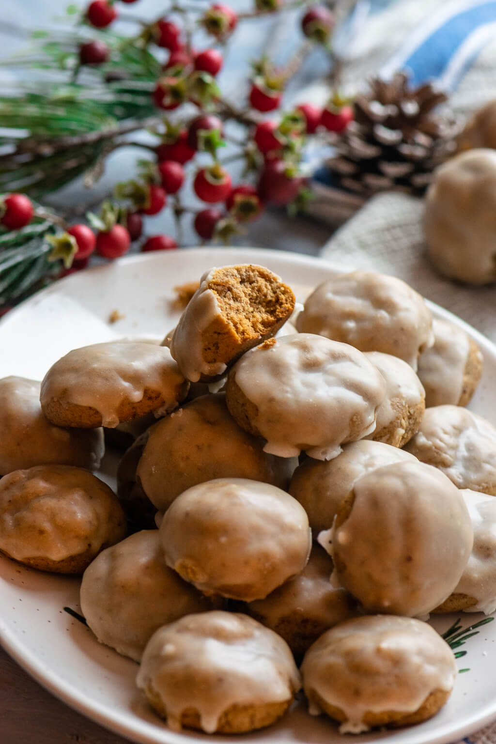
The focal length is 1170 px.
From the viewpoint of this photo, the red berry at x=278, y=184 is 0.501m away.
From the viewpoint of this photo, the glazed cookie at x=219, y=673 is 0.311m away.
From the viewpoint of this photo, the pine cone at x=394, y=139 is 0.550m away.
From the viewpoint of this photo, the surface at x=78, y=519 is 0.346m away.
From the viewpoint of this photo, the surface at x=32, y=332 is 0.417m away.
